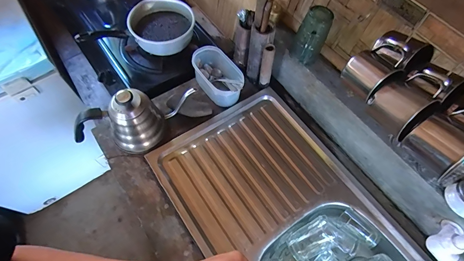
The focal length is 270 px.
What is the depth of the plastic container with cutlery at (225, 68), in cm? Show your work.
Edges: (193, 52), (238, 98)
True size ≈ 18.3 cm
Apparent size = √((238 - 193)² + (98 - 52)²) = 64 px
Distance = focal length × true size / apparent size = 270 × 18.3 / 64 = 77.2 cm
